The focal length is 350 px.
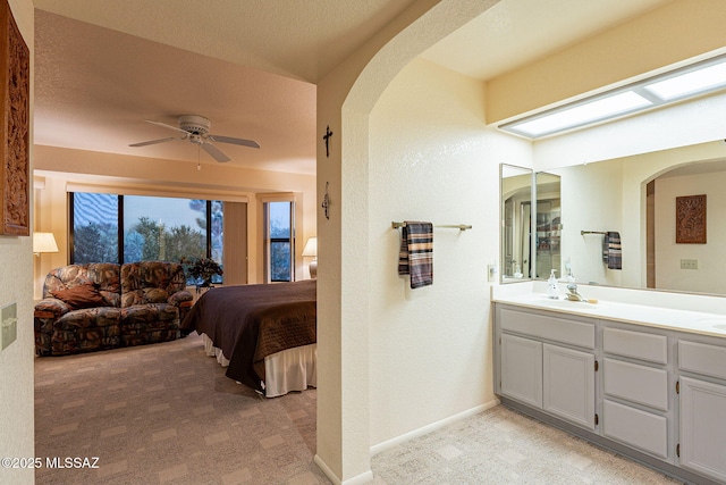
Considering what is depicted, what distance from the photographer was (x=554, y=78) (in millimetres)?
2385

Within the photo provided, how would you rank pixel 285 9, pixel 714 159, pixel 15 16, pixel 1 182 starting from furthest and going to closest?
pixel 714 159 → pixel 285 9 → pixel 15 16 → pixel 1 182

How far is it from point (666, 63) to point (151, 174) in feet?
18.4

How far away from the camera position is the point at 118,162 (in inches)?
189

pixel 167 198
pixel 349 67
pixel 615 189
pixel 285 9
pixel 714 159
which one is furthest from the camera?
pixel 167 198

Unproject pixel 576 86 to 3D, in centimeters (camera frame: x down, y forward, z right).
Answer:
(-100, 227, 138)

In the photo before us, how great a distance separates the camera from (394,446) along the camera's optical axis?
2287 mm

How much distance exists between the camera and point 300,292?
412 cm

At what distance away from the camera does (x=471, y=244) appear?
270 cm

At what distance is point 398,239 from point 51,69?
9.10 ft

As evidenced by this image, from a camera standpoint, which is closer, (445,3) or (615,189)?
(445,3)

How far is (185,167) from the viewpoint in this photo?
207 inches

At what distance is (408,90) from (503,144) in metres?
1.06

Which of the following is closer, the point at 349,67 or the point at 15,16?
the point at 15,16

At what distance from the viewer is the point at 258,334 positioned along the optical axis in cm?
305

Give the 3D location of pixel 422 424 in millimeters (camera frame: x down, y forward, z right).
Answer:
(1264, 2443, 415)

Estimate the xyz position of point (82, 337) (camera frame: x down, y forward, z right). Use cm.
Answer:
(115, 424, -339)

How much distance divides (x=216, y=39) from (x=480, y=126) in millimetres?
1965

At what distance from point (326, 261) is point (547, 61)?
2056 mm

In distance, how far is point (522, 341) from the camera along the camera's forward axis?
266cm

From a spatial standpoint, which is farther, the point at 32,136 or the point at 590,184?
the point at 590,184

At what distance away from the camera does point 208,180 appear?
545 centimetres

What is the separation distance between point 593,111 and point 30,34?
3154mm
